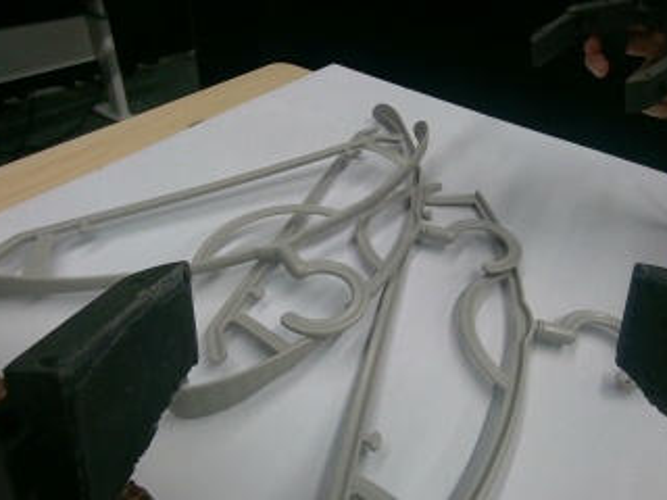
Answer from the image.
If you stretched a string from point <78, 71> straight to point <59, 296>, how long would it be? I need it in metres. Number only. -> 2.07
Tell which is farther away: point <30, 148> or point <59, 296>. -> point <30, 148>
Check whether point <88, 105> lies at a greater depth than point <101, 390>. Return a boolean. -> True
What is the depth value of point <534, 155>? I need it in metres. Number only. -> 0.52
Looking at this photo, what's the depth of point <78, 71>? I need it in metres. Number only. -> 2.01
